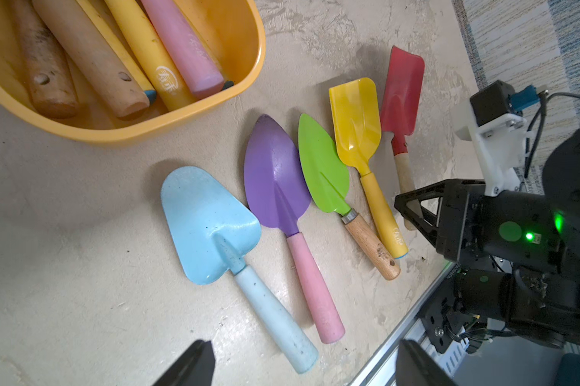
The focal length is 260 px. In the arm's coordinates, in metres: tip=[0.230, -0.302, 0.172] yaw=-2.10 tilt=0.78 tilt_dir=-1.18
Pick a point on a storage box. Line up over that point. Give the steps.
Storage box: at (257, 58)
Going straight down, the gripper lands at: (216, 288)
Offset right in the picture ≈ 0.009 m
Offset up in the picture ≈ 0.164 m
Picture right, in the arm's axes = (cos(yaw), sin(yaw)) = (cos(-2.10), sin(-2.10)) = (-0.505, -0.863)
Picture up, in the arm's axes = (-sin(yaw), cos(yaw)) = (0.863, -0.505)
Move = offset right * picture right + offset up * picture up = 0.009 * (-0.505, -0.863) + 0.164 * (0.863, -0.505) = (0.137, -0.091) m
Goal = tip + move = (0.230, -0.302) + (0.137, -0.091) = (0.367, -0.393) m
Distance to move = sqrt(0.137^2 + (-0.091)^2) = 0.164 m
Lined up before moving (within 0.02 m)? 0.164 >= 0.02, so no
